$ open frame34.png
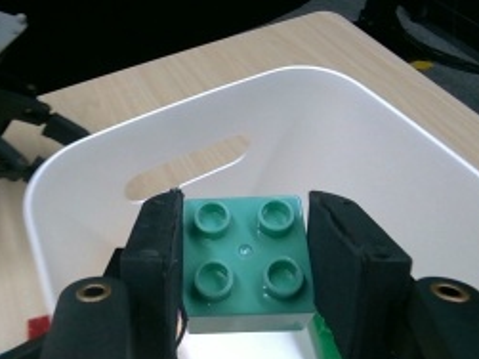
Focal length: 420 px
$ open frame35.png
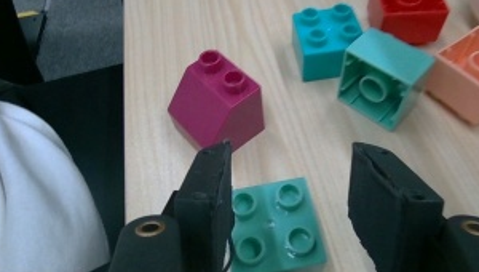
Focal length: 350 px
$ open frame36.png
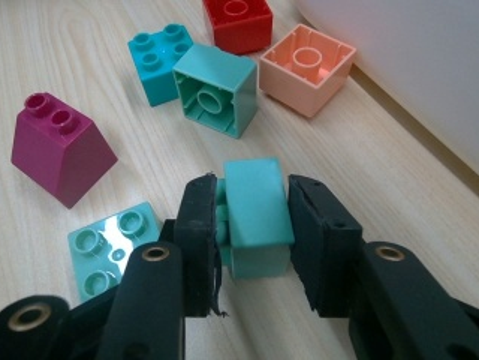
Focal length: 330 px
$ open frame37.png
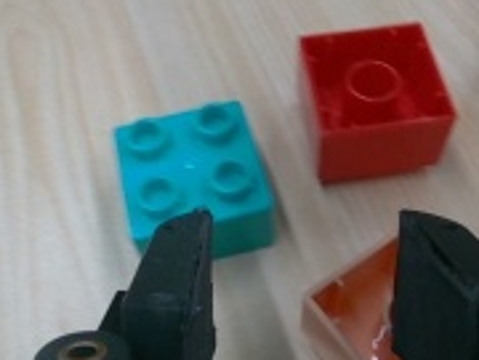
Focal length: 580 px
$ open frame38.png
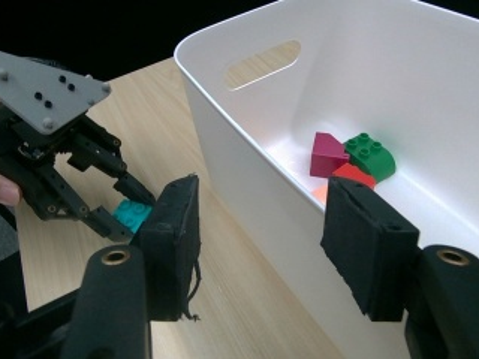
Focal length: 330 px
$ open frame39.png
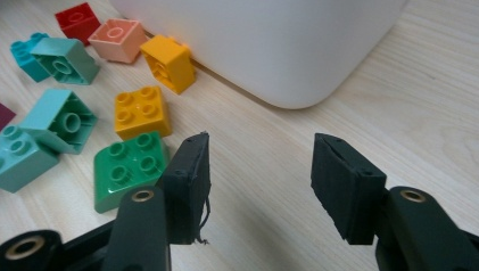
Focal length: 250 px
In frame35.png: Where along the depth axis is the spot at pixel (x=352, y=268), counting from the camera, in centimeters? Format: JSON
{"value_cm": 12.2}

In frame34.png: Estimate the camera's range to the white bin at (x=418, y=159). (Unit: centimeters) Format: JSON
{"value_cm": 21.2}

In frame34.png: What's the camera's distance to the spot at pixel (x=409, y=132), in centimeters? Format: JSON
{"value_cm": 21.1}

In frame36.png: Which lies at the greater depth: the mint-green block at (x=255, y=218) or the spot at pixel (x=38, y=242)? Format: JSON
{"value": "spot at pixel (x=38, y=242)"}

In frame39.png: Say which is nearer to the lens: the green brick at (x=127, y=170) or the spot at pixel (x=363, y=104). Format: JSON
{"value": "green brick at (x=127, y=170)"}

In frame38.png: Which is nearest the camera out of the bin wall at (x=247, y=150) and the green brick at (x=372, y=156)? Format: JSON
{"value": "bin wall"}

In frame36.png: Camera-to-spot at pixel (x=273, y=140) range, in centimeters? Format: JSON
{"value_cm": 15.4}

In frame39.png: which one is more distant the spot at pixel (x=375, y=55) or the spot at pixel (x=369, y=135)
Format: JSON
{"value": "spot at pixel (x=375, y=55)"}

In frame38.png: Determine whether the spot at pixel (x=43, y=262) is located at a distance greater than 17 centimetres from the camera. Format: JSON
{"value": true}

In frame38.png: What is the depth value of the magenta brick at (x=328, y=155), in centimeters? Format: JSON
{"value_cm": 30.1}

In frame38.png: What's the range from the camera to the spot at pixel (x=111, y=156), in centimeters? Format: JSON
{"value_cm": 28.0}

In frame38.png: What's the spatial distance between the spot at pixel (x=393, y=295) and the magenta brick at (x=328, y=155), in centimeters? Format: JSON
{"value_cm": 23.7}

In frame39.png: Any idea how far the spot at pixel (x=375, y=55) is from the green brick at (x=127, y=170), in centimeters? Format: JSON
{"value_cm": 20.0}

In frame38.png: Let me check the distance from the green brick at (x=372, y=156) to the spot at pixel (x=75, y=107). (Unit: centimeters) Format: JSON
{"value_cm": 25.7}

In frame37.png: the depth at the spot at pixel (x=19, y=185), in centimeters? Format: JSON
{"value_cm": 15.4}

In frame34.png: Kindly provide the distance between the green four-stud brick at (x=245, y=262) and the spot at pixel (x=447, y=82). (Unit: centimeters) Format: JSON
{"value_cm": 163.2}

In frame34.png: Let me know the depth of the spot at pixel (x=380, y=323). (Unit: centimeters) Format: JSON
{"value_cm": 7.7}

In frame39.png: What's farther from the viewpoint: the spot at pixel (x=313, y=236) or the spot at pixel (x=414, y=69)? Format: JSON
{"value": "spot at pixel (x=414, y=69)"}

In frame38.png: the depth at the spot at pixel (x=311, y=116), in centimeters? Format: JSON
{"value_cm": 35.8}

